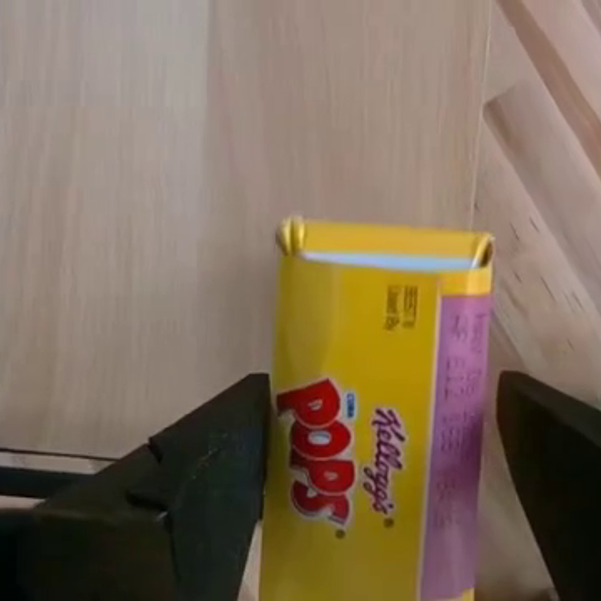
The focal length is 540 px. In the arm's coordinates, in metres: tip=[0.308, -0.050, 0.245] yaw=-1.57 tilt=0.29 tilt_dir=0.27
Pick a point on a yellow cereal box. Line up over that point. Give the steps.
Yellow cereal box: at (383, 299)
Going straight down, the gripper lands at: (391, 394)
Offset right in the picture ≈ -0.002 m
Offset up in the picture ≈ 0.020 m
Picture right, in the arm's axes = (cos(yaw), sin(yaw)) = (cos(-1.57), sin(-1.57)) = (0.001, -1.000)
Picture up, in the arm's axes = (-sin(yaw), cos(yaw)) = (1.000, 0.001)
Move = offset right × picture right + offset up × picture up = -0.002 × (0.001, -1.000) + 0.020 × (1.000, 0.001) = (0.020, 0.002) m
New position = tip + move = (0.308, -0.050) + (0.020, 0.002) = (0.328, -0.048) m
Length of the move = √(0.020² + 0.002²) = 0.02010 m
Lined up before moving (within 0.02 m)? 0.02010 ≥ 0.02, so no
